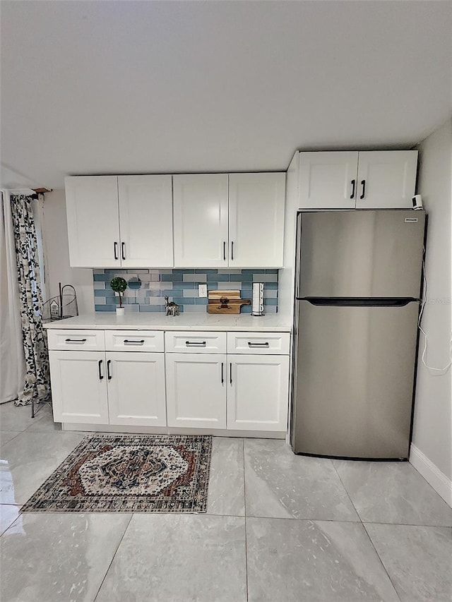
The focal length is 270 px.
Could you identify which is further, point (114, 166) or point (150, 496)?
point (114, 166)

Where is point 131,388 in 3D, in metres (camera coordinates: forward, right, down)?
(2.22, -0.78, 0.72)

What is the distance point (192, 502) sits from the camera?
1.59 metres

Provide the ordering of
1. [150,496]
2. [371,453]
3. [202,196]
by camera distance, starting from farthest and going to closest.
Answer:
1. [202,196]
2. [371,453]
3. [150,496]

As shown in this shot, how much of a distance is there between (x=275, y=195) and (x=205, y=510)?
229cm

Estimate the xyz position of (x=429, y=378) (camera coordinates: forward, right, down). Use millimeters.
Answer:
(1757, 1334, 509)

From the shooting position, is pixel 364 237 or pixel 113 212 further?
pixel 113 212

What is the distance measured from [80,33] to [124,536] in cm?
222

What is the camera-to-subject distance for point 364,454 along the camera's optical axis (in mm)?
1945

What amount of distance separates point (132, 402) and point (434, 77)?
273cm

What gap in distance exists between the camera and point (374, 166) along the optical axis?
1863 millimetres

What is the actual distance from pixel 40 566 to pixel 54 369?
4.43ft

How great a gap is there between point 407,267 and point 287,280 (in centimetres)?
79

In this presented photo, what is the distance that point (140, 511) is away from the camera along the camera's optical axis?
5.02ft

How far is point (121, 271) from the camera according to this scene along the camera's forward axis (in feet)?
9.16

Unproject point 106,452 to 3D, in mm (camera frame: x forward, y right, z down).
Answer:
(2037, -909, 1148)

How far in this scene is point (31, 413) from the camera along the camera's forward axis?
8.40 ft

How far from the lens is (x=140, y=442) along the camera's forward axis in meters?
2.16

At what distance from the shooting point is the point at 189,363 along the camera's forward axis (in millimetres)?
2164

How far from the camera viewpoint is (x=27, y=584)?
1173 mm

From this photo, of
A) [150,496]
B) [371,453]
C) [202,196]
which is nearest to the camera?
[150,496]

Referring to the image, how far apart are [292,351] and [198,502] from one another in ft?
3.72

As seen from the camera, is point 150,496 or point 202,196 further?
point 202,196
